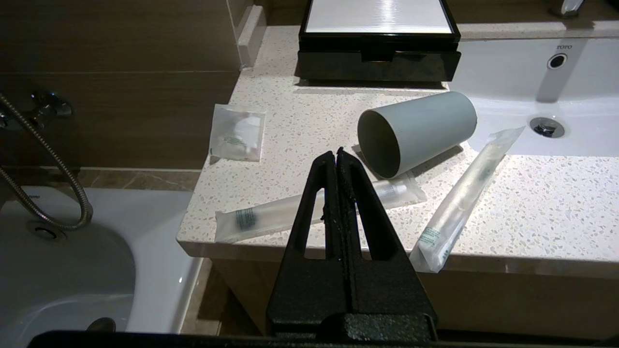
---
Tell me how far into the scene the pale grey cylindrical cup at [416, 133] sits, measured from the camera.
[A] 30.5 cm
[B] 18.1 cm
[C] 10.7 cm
A
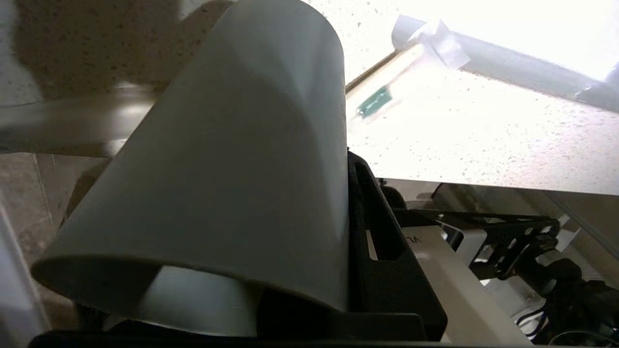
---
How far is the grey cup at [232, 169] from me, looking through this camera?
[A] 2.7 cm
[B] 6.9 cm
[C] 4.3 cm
B
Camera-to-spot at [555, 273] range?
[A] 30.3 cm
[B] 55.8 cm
B
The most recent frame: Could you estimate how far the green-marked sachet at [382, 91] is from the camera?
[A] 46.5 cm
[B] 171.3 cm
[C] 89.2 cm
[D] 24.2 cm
D
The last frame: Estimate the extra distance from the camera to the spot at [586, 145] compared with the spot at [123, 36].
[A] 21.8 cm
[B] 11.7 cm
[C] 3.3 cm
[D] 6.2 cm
A
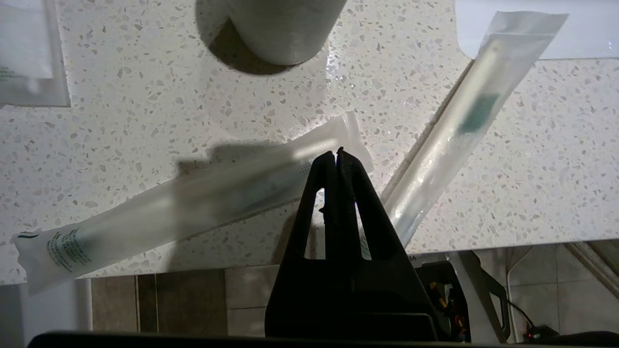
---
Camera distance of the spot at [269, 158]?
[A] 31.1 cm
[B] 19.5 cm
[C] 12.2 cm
B
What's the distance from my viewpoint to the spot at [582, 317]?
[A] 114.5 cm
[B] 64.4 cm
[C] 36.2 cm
A
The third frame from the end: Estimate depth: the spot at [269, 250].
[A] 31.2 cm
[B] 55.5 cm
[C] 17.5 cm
A
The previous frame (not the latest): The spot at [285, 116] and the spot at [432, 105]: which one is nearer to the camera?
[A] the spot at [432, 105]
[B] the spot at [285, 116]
B
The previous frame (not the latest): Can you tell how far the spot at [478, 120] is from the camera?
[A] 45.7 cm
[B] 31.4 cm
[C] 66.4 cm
B
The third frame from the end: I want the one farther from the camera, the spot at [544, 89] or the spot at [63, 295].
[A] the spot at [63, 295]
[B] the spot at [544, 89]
A
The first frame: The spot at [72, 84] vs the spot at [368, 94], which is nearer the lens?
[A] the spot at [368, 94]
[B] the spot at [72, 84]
A
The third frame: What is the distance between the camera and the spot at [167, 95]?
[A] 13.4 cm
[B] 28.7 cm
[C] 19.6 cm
C
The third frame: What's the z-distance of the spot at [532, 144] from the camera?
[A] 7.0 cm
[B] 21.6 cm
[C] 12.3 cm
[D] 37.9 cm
B
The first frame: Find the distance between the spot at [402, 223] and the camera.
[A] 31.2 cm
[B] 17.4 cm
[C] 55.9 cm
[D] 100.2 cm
A
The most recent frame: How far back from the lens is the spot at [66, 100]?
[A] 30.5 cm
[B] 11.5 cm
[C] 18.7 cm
C
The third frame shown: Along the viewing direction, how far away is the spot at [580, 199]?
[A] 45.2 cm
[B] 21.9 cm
B
